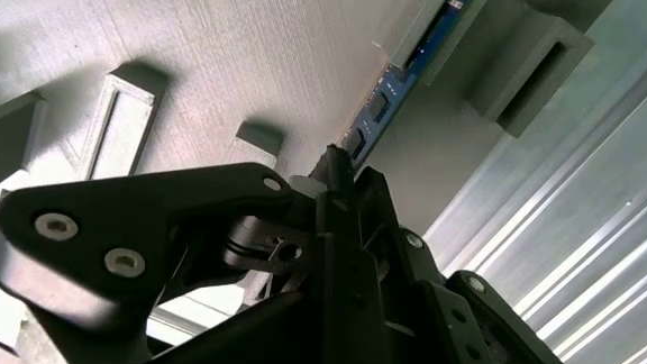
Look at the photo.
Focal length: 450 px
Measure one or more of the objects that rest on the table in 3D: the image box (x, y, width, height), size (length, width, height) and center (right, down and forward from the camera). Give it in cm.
gray slotted block: [467, 10, 126, 127]; [3.4, 1.6, 2.8]; [6.4, -3.7, 15.1] cm

